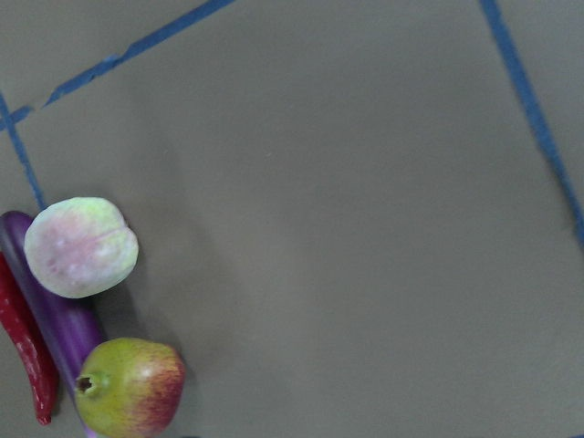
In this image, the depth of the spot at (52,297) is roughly 346 millimeters.
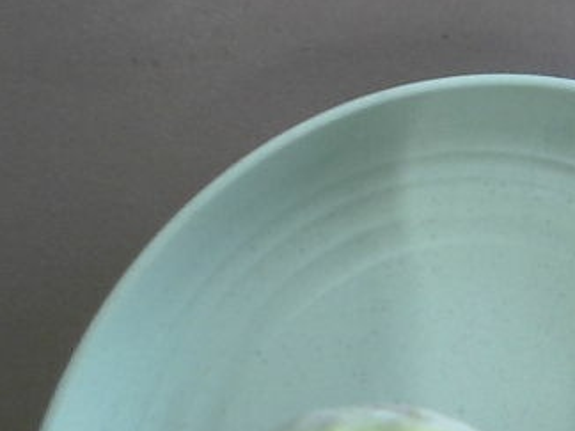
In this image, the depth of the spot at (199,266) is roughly 190 millimeters.
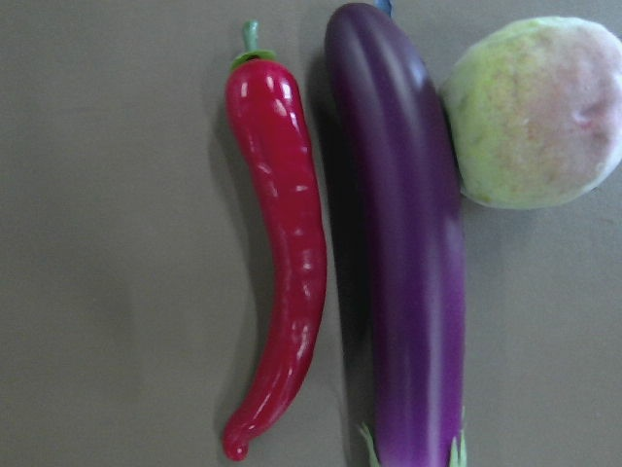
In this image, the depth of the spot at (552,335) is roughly 233 millimeters.
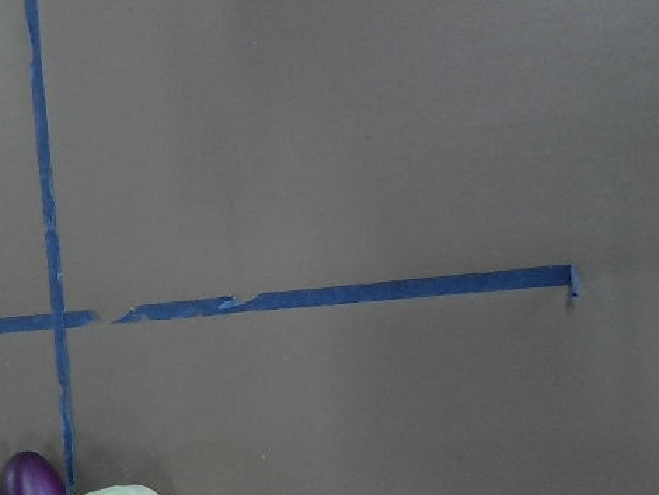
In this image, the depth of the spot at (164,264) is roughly 388 millimeters.
